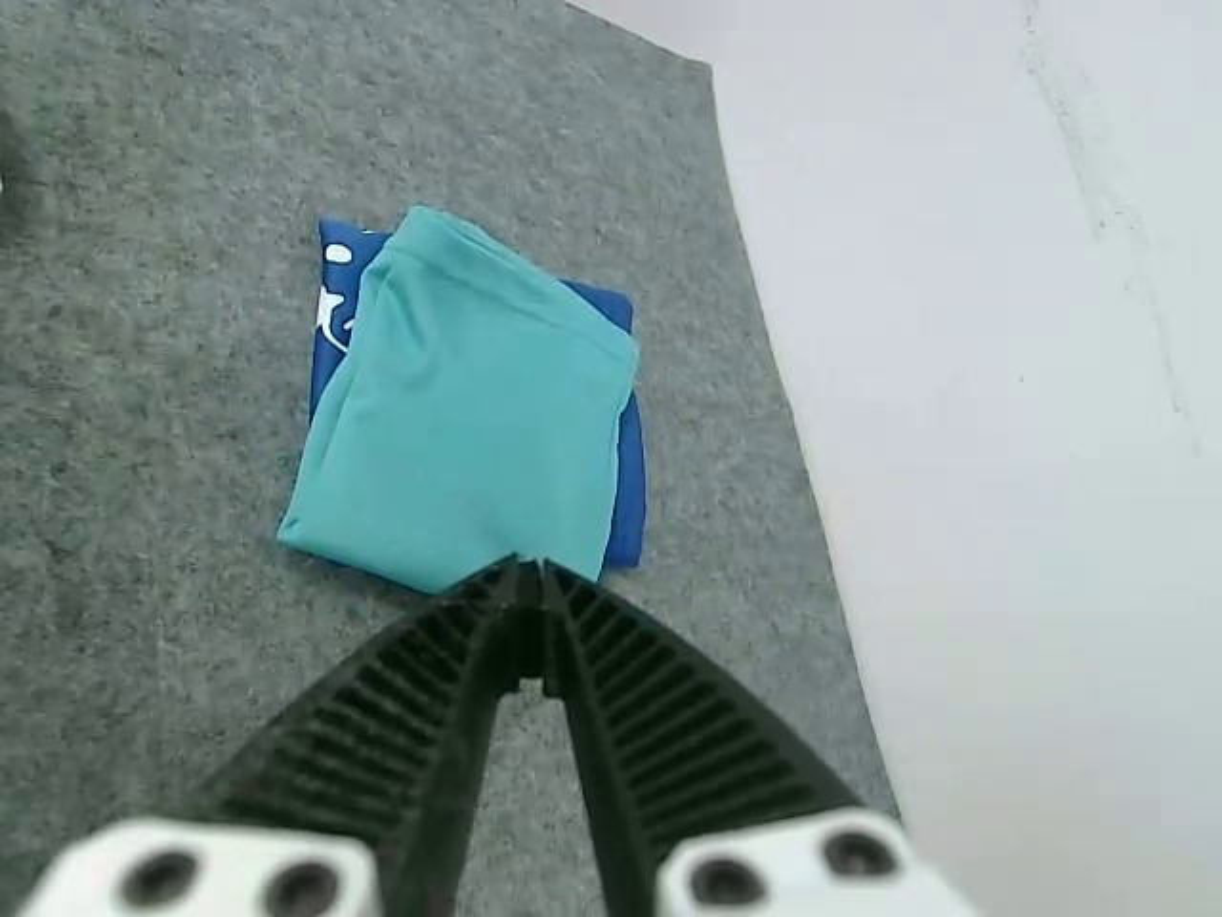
Does the teal shirt fit in 8 centimetres of space side to side? True or false?

False.

What's the distance to the teal shirt from the camera position, in cm?

38.1 centimetres.

